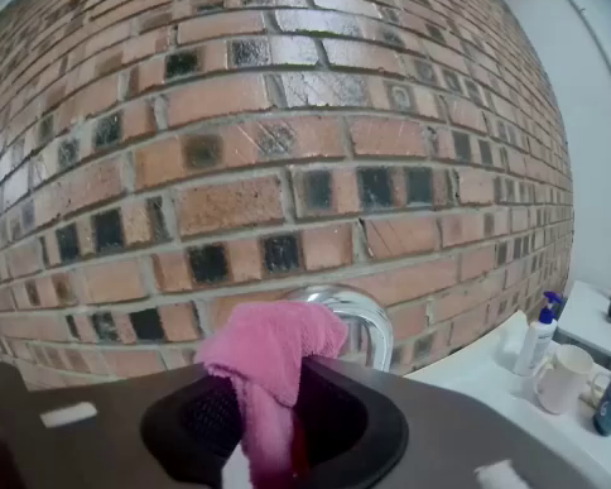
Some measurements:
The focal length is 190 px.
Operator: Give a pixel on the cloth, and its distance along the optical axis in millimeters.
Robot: (268, 367), 75 millimetres
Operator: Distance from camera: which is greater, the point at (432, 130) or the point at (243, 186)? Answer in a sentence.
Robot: I think the point at (432, 130).
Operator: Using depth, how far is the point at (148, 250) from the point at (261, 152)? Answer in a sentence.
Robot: It comes to 161 millimetres.
